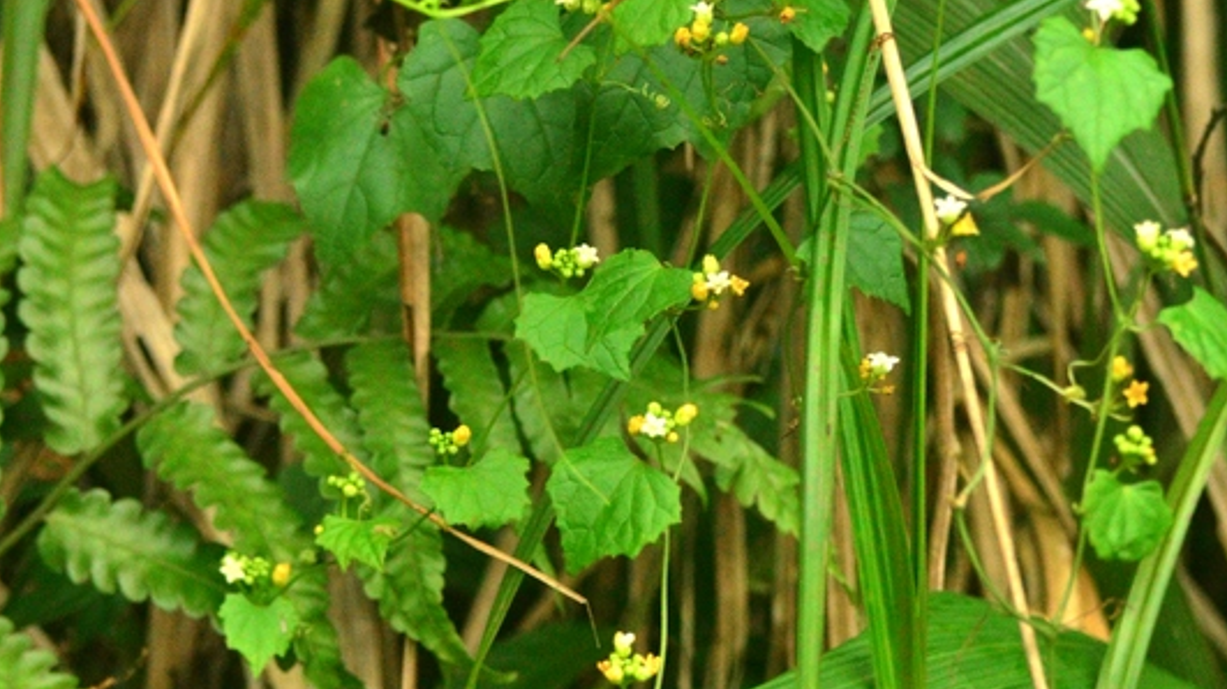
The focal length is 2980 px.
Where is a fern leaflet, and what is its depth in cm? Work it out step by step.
Position in the image: (72, 308)
Edge pixels: (54, 167), (82, 454)
Apparent span = √((82 − 54)² + (454 − 167)²) = 288 px
Real span ≈ 8.5 cm
Depth = focal length × real span / apparent span = 2980 × 8.5 / 288 = 88.0 cm
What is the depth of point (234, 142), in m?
1.006
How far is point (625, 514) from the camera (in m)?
0.715
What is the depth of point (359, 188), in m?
0.815
